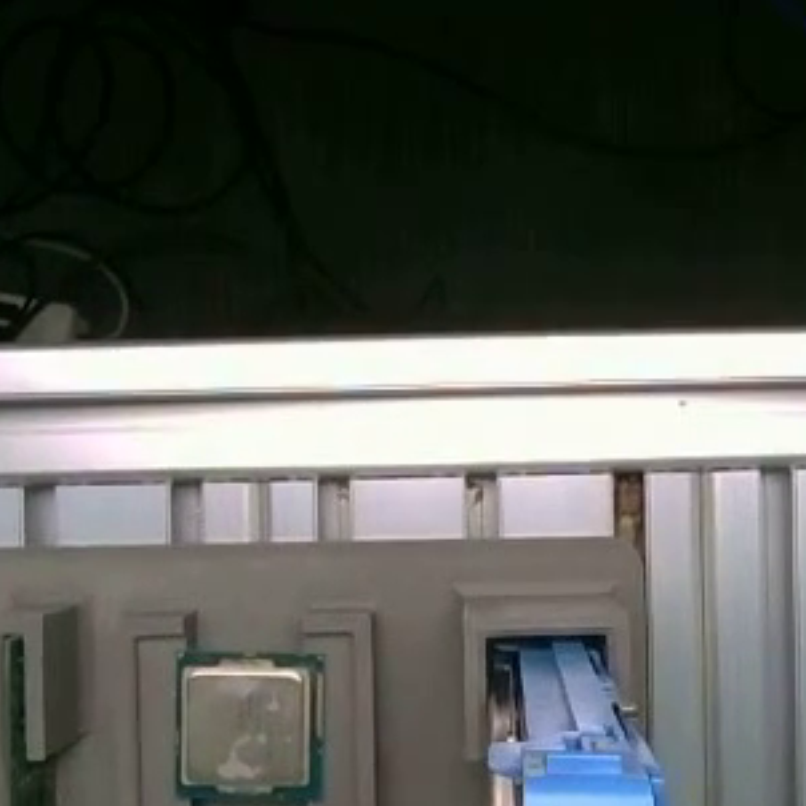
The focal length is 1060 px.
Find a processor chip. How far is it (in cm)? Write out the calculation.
Pixel: (246, 708)
Opposite edges: (249, 655), (249, 799)
Size in pixels = 799 - 655 = 144 px
True size ≈ 3.6 cm
Distance = focal length · true size / size in pixels = 1060 · 3.6 / 144 = 26.5 cm
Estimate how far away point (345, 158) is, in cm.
108.5
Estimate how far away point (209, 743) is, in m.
0.262
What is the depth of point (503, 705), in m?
0.219
